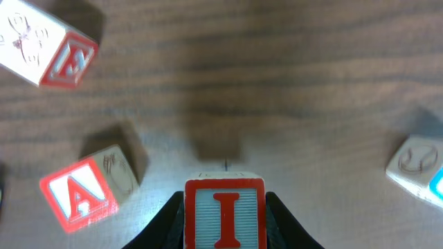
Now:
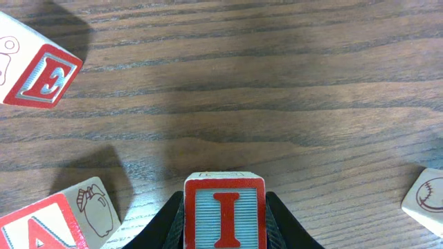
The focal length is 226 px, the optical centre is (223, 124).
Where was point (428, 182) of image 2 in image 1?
[409, 149]
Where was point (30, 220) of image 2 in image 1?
[68, 179]
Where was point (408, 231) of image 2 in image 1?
[390, 192]
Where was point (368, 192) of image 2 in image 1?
[356, 159]
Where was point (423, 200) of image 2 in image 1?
[403, 165]
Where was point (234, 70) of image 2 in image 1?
[234, 49]
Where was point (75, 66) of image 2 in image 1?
[93, 50]
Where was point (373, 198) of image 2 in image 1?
[360, 164]
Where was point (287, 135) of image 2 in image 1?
[283, 108]
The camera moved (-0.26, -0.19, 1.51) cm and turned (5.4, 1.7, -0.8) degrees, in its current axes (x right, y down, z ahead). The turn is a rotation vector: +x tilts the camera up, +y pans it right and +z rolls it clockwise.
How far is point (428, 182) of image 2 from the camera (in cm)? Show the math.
In image 1: (409, 149)
Lens distortion: small
Without the rotation = (409, 149) rotated by (-5.4, -1.7, 0.8) degrees = (400, 173)
Disparity in x = 400 − 428 = -28 px
Pixels from centre = 400 − 223 = 177 px
Depth = (focal length × move right − pixels from centre × move ahead) ÷ disparity = (226 × (-0.26) − 177 × 1.51) ÷ (-28) = (-58.76 − 267.27) ÷ (-28) = -326.03 ÷ (-28) = 11.6 cm
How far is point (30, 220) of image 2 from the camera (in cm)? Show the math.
In image 1: (68, 179)
Lens distortion: small
Without the rotation = (68, 179) rotated by (-5.4, -1.7, 0.8) degrees = (52, 201)
Disparity in x = 52 − 30 = 22 px
Pixels from centre = 52 − 223 = -171 px
Depth = (focal length × move right − pixels from centre × move ahead) ÷ disparity = (226 × (-0.26) − (-171) × 1.51) ÷ 22 = (-58.76 − (-258.21)) ÷ 22 = 199.45 ÷ 22 = 9.1 cm
